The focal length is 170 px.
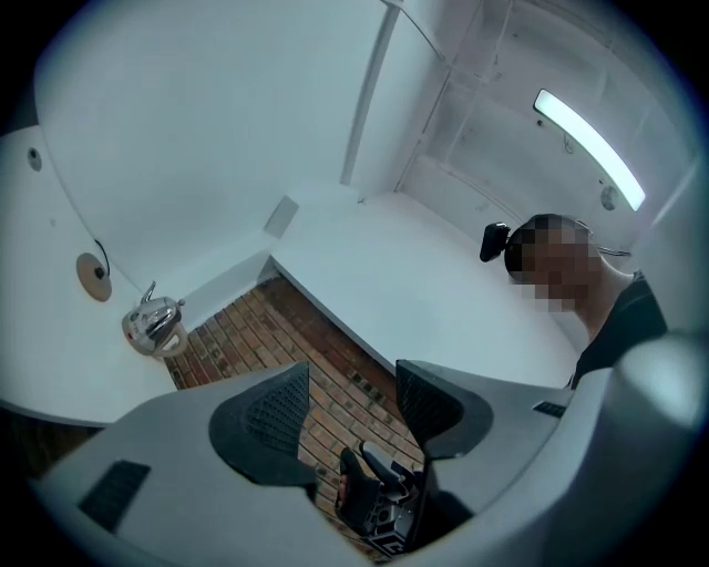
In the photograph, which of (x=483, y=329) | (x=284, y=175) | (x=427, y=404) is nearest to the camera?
(x=427, y=404)

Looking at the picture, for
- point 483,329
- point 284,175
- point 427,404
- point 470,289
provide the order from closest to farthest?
point 427,404 < point 284,175 < point 483,329 < point 470,289

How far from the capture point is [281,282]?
92.0 centimetres

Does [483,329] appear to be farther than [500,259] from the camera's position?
No

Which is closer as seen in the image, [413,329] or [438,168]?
[413,329]

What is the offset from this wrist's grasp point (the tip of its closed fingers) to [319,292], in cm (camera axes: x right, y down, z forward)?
(-16.9, 0.3, 66.1)

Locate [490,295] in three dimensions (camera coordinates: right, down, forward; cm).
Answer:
(107.9, 11.3, 110.3)

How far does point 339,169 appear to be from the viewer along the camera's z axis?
1.032 m

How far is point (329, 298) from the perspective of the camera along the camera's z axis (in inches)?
30.12

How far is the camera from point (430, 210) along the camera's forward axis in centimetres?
173.3

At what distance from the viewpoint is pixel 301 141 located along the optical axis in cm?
67.9

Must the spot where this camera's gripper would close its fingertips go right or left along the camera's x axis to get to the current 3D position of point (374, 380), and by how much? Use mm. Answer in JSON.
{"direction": "right", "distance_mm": 92}

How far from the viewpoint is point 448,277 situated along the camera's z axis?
108.3 cm

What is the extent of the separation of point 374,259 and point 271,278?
0.625 meters

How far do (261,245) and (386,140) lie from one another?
1.177 meters

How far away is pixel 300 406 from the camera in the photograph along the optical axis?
0.080m

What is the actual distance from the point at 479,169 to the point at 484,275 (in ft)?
3.658

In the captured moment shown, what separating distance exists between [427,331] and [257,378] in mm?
850

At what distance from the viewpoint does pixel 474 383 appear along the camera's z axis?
0.181 ft

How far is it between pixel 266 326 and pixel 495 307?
1.539 m

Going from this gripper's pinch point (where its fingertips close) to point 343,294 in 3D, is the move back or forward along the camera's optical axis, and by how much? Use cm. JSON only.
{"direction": "forward", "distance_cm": 69.0}

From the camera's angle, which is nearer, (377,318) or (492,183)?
(377,318)

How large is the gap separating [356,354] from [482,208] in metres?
1.794

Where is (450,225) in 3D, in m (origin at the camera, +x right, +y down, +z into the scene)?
(1.071, -0.618, 1.652)

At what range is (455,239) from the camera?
1473 mm

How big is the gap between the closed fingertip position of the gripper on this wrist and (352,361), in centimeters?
72.5

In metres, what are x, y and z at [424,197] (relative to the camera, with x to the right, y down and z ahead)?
(0.803, -0.944, 1.690)
